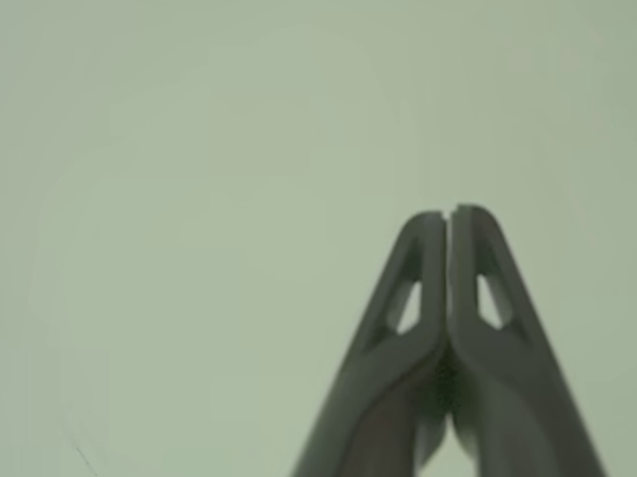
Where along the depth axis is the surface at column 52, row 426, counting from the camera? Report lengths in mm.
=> 742
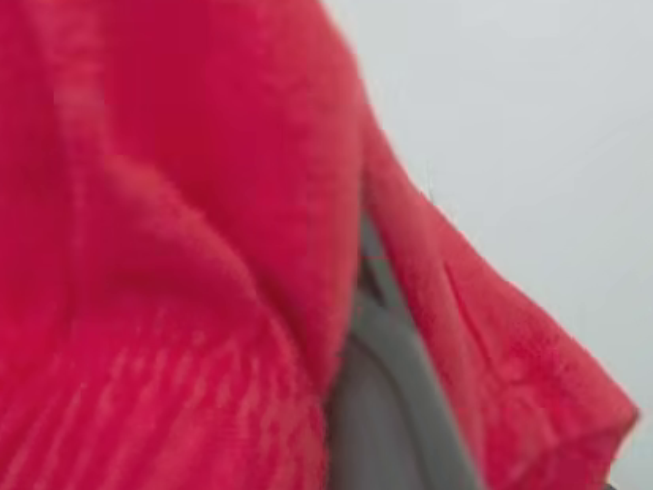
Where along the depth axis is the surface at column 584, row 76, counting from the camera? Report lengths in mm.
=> 535
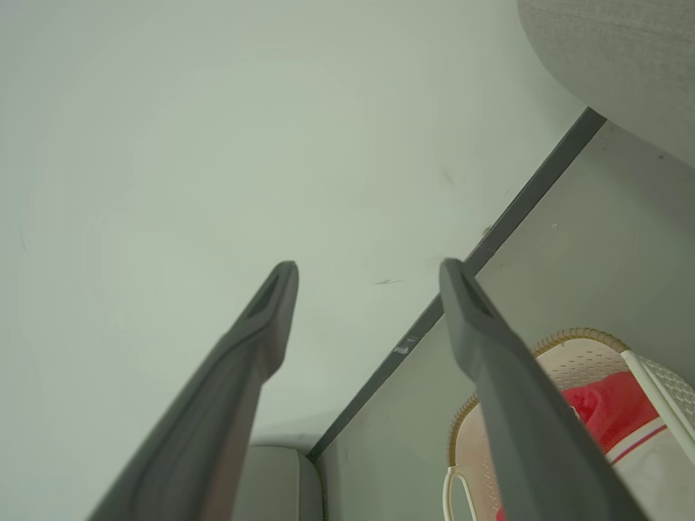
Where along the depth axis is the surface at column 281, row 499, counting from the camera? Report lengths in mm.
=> 987
